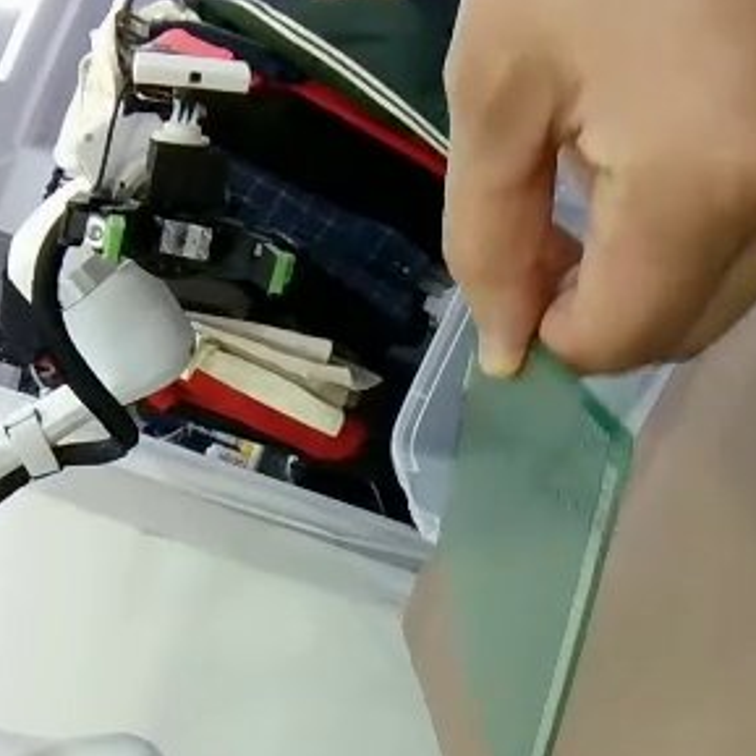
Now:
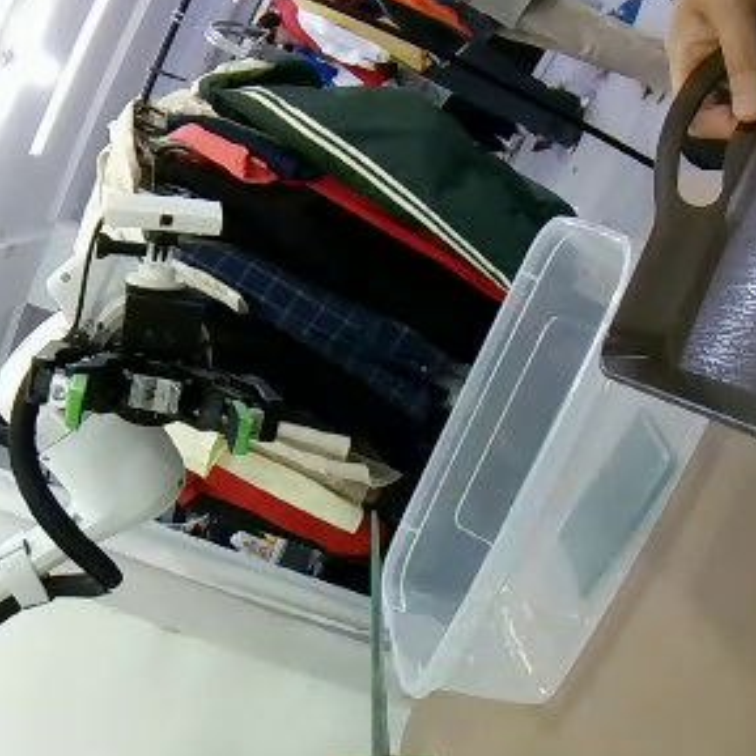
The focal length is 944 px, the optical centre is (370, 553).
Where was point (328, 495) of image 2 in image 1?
[309, 399]
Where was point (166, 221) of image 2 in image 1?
[195, 78]
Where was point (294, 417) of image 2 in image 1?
[276, 320]
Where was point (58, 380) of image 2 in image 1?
[95, 221]
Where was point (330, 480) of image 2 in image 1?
[312, 383]
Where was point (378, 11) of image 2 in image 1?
out of view
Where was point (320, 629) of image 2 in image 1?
[300, 534]
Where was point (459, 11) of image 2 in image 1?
out of view
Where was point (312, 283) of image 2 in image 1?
[295, 186]
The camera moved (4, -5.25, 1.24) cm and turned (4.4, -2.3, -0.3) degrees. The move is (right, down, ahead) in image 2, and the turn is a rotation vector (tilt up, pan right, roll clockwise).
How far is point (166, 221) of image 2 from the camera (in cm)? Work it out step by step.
Match in image 1: (195, 78)
Lens distortion: too large to triangulate
Depth by eye ≈ 55.1 cm
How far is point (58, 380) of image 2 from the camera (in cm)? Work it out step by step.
Match in image 1: (95, 221)
Lens distortion: too large to triangulate
Depth by eye ≈ 49.9 cm
